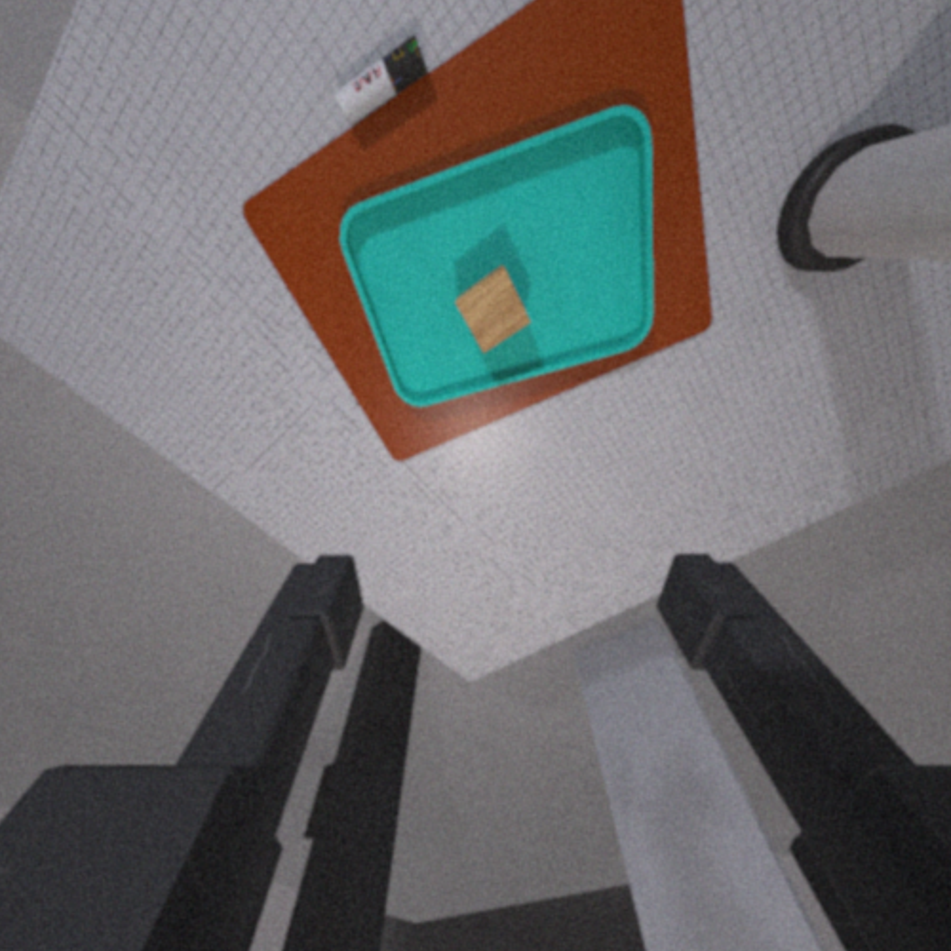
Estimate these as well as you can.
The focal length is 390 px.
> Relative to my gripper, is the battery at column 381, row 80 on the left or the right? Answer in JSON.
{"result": "left"}
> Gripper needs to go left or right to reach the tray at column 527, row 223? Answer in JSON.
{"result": "right"}
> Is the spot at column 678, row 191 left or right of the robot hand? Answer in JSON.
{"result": "right"}
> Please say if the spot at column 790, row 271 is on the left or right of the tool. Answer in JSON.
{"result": "right"}
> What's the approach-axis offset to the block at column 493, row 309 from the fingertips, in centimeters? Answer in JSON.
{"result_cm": 28.9}
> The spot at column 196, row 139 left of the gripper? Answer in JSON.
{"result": true}
